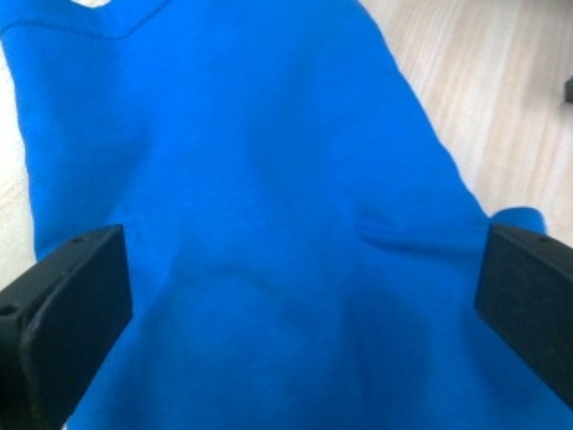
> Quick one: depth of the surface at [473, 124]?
About 17.4 centimeters.
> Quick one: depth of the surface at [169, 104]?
About 14.0 centimeters.
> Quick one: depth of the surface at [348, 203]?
About 13.6 centimeters.
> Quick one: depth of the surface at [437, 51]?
About 19.2 centimeters.
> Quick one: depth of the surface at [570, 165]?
About 16.9 centimeters.
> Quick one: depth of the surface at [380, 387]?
About 9.2 centimeters.
